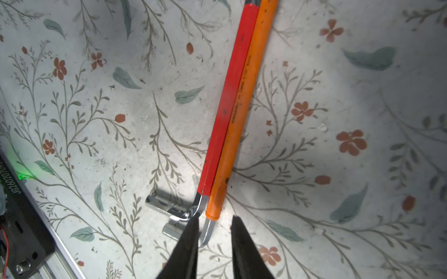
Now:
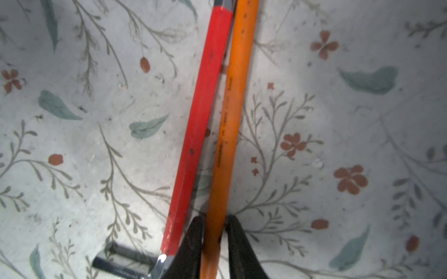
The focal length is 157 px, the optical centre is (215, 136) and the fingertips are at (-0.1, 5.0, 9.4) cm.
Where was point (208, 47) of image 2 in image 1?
[240, 33]
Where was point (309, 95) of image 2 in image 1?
[316, 71]
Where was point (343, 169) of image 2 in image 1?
[344, 133]
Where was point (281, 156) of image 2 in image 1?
[291, 120]
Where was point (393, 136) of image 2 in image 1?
[391, 106]
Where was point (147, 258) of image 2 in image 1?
[179, 199]
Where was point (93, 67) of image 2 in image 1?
[153, 50]
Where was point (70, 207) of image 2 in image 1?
[126, 154]
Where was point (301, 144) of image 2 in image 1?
[309, 111]
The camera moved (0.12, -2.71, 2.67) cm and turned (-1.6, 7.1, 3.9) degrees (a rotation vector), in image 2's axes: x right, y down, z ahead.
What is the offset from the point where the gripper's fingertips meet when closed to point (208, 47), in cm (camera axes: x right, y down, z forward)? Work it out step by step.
Same point in image 1: (240, 33)
Lens distortion: small, but non-square pixels can throw off triangulation
Depth by eye: about 7.8 cm
Right of the camera: about -0.4 cm
Down from the camera: about -4.1 cm
Offset = (right, down, depth) - fingertips = (-0.4, -4.1, 7.8) - (-0.1, 5.0, 9.4) = (-0.3, -9.1, -1.6) cm
Between the fingers? no
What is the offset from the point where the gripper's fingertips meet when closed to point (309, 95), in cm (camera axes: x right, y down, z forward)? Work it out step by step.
Same point in image 1: (316, 71)
Lens distortion: small
With the camera's turn undone = (316, 71) rotated by (1.6, -7.1, -3.9) degrees = (287, 65)
Shift in y = 65 - 95 = -30 px
Pixels from centre = 65 - 136 = -71 px
Depth = (focal length * move down - pixels from centre * move ahead) / shift = (157 * (-2.71) - (-71) * 2.67) / (-30) = (-425.47 - (-189.57)) / (-30) = -235.9 / (-30) = 7.9 cm
Right of the camera = (x - centre x) * depth / focal length = (309 - 215) * 7.9 / 157 = 4.7 cm
Down from the camera = (y - centre y) * depth / focal length = (95 - 136) * 7.9 / 157 = -2.1 cm
Offset = (right, down, depth) - fingertips = (4.7, -2.1, 7.9) - (-0.1, 5.0, 9.4) = (4.8, -7.1, -1.5) cm
Between the fingers? no
